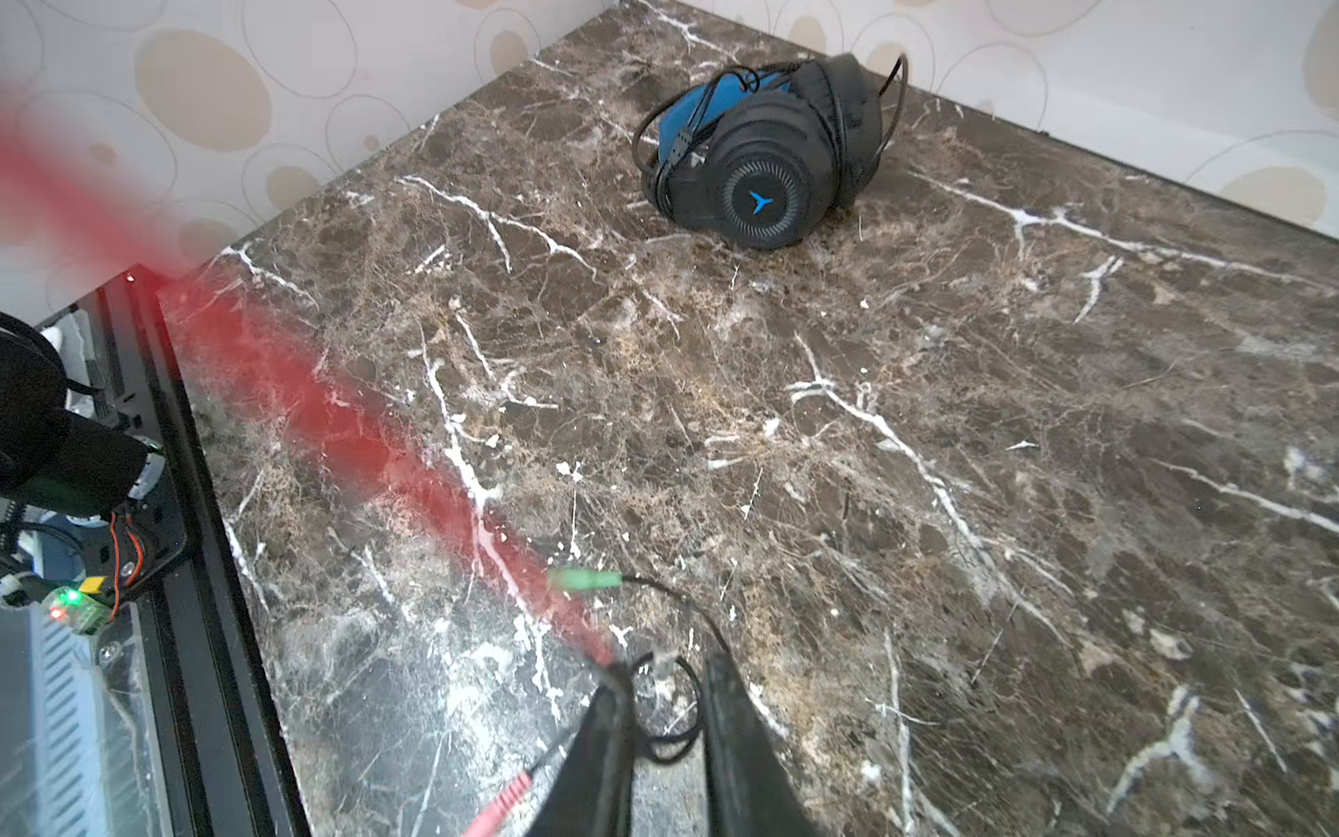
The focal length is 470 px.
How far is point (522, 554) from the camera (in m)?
0.31
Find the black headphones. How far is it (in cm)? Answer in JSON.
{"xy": [774, 137], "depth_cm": 31.9}
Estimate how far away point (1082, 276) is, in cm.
33.9
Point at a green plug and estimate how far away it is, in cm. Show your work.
Position in the image: (574, 579)
Opposite edges: (549, 579), (622, 579)
Size in the image = 622 − 549 = 73 px
Real size ≈ 4.7 cm
Depth = focal length × real size ÷ size in the image = 470 × 4.7 ÷ 73 = 30.3 cm
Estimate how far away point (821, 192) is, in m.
0.34
